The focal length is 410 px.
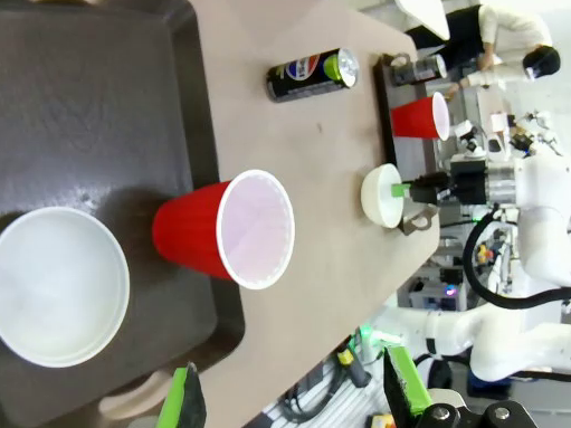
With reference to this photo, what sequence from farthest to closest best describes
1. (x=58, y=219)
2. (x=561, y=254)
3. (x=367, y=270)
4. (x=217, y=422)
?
(x=367, y=270)
(x=561, y=254)
(x=217, y=422)
(x=58, y=219)

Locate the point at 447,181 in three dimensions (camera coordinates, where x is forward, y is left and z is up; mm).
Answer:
(666, -282, 56)

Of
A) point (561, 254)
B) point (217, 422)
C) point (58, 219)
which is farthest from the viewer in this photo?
point (561, 254)

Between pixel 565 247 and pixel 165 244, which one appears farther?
pixel 565 247

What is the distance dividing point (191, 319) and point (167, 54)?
0.28m

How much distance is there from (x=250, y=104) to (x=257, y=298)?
243mm

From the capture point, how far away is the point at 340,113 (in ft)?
2.21

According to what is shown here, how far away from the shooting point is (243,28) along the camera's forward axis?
19.06 inches

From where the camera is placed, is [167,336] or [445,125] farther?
[445,125]

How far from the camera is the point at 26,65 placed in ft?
0.88

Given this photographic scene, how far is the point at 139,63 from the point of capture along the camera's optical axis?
35.9 cm

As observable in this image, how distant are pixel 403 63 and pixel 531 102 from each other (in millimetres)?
4637

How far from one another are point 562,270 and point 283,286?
1.484ft

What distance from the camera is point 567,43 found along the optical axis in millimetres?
3606

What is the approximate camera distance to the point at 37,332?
0.856 ft

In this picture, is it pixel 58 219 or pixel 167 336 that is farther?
pixel 167 336

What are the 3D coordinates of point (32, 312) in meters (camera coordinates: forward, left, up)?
(0.269, 0.198, -0.077)

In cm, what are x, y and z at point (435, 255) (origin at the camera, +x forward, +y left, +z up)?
(288.4, -111.9, -30.7)

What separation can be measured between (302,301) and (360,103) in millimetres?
388

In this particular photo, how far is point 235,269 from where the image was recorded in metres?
0.35

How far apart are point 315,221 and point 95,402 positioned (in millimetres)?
399

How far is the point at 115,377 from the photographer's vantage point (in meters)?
0.33

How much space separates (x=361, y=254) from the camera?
0.72m
